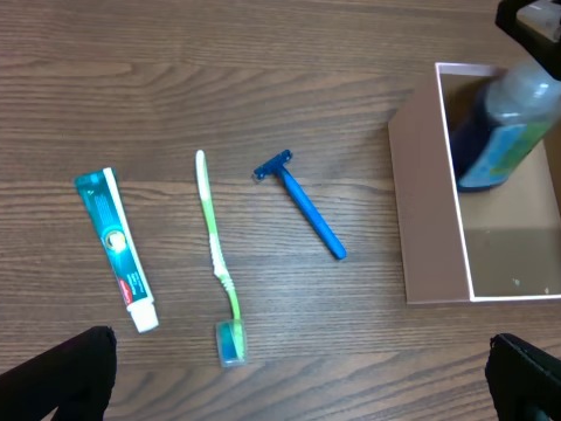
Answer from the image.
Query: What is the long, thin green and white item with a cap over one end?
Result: A toothbrush
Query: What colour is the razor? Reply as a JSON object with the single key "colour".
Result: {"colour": "blue"}
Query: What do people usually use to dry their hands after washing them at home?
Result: A towel
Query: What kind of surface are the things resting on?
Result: A brown wood-grain surface
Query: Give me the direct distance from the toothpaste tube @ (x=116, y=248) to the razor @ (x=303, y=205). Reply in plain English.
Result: Around 16.0 cm.
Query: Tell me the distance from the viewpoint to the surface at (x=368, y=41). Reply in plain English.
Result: The camera is 41.7 cm from the surface at (x=368, y=41).
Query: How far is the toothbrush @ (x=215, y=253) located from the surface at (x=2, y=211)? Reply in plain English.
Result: I get 18.1 cm.
